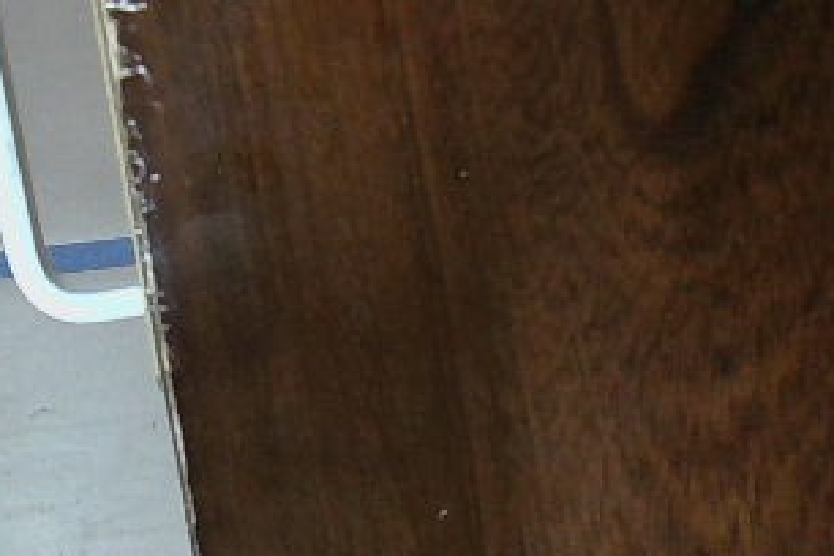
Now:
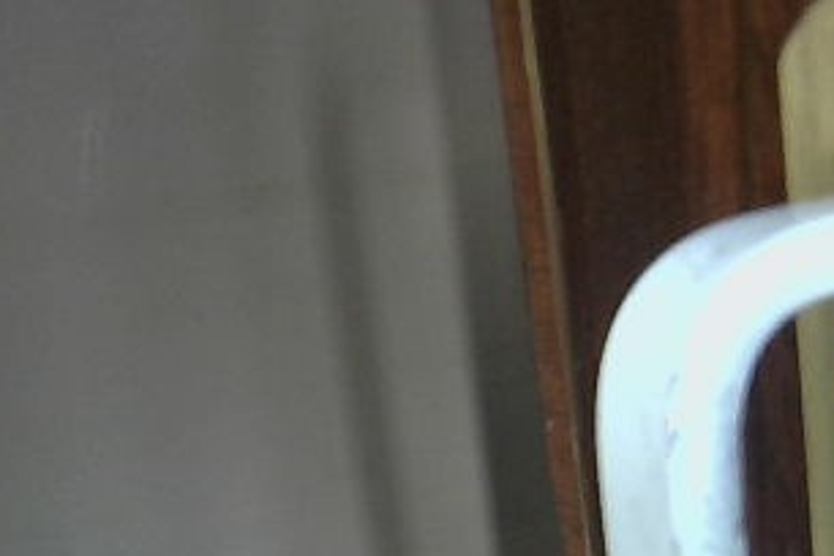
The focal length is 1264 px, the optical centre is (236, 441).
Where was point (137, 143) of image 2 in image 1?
out of view
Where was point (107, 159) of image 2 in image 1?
out of view
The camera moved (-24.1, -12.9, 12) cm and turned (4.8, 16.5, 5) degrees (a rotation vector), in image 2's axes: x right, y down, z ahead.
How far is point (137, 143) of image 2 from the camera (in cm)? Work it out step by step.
Same point in image 1: out of view, so can't triangulate
Estimated depth ≈ 25.2 cm
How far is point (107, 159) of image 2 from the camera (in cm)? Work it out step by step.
Same point in image 1: out of view, so can't triangulate
Estimated depth ≈ 25.1 cm
